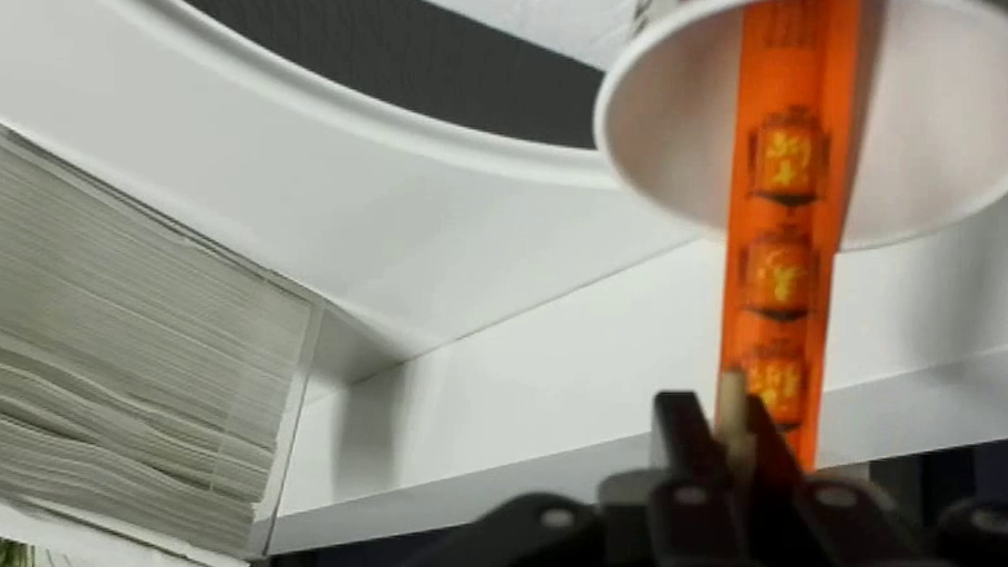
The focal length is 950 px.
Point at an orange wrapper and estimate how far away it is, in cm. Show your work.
Location: (800, 39)
Edge pixels: (727, 225), (841, 232)
Apparent size = √((841 - 727)² + (232 - 225)²) = 114 px
Actual size ≈ 2.6 cm
Distance = focal length × actual size / apparent size = 950 × 2.6 / 114 = 21.7 cm
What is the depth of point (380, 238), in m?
0.540
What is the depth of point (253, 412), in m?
0.589
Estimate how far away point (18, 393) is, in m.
0.483
